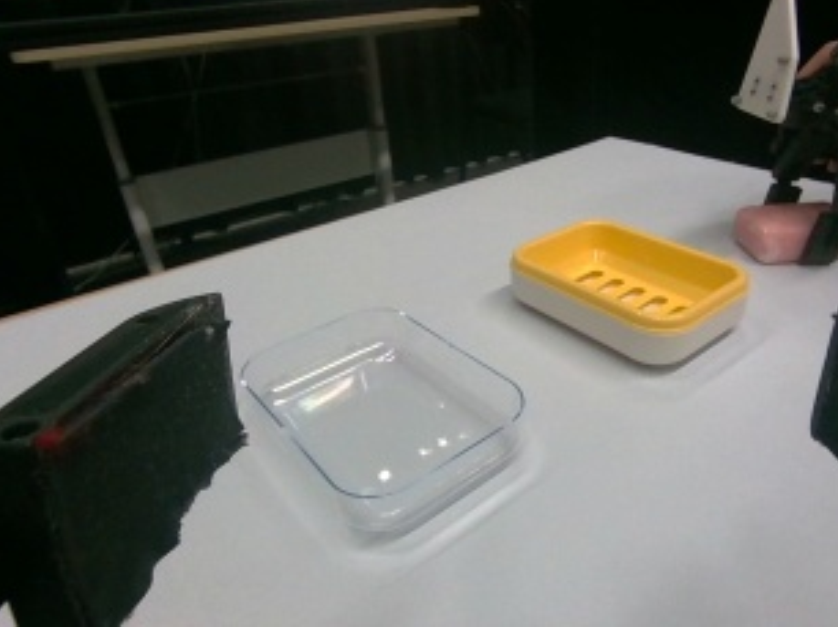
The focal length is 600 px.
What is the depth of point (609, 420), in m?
0.296
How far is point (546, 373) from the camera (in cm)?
33.4
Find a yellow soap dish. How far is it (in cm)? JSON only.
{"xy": [628, 283], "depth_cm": 40.2}
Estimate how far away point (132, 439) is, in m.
0.067
